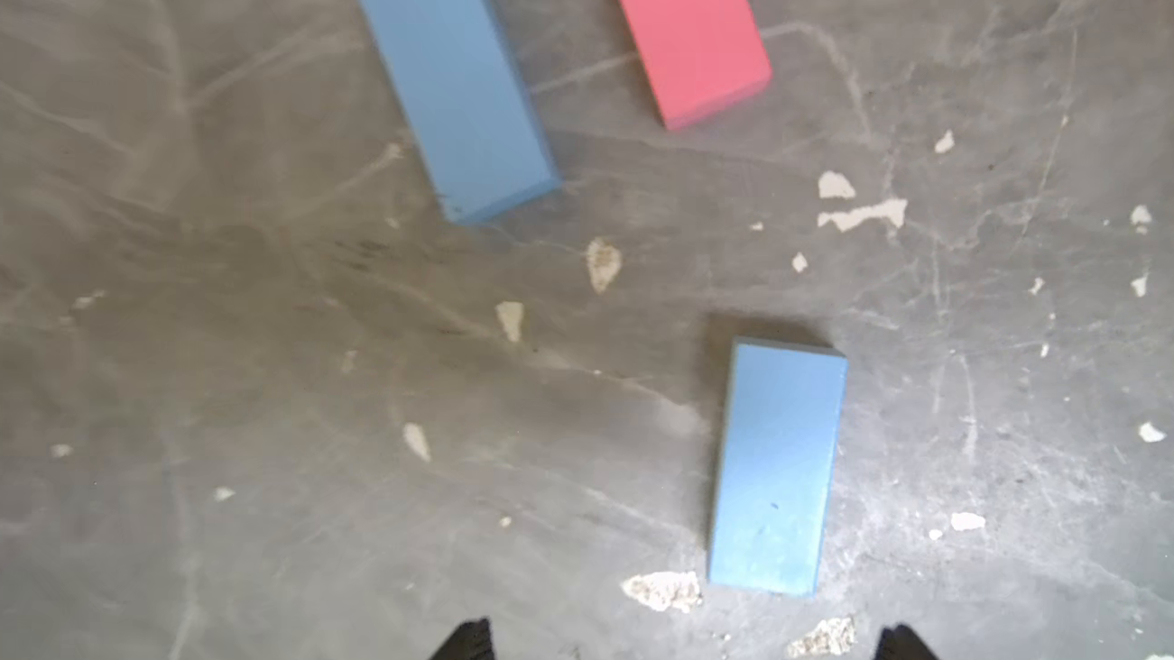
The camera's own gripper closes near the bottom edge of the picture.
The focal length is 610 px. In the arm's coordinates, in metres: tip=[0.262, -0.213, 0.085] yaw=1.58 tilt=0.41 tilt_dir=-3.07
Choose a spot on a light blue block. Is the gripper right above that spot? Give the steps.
Light blue block: pixel (777, 466)
Where the gripper would land: (678, 487)
Error right in the image ~ 0.026 m
Error up in the image ~ 0.011 m
Image right, in the arm's axes = (cos(yaw), sin(yaw)) = (cos(1.58), sin(1.58)) = (-0.009, 1.000)
Image up, in the arm's axes = (-sin(yaw), cos(yaw)) = (-1.000, -0.009)
Move = error right * image right + error up * image up = 0.026 * (-0.009, 1.000) + 0.011 * (-1.000, -0.009) = (-0.011, 0.026) m
Goal = tip + move = (0.262, -0.213) + (-0.011, 0.026) = (0.251, -0.187) m
Distance to move = sqrt((-0.011)**2 + 0.026**2) = 0.028 m
Lined up (within 0.02 m)? 0.028 >= 0.02, so no
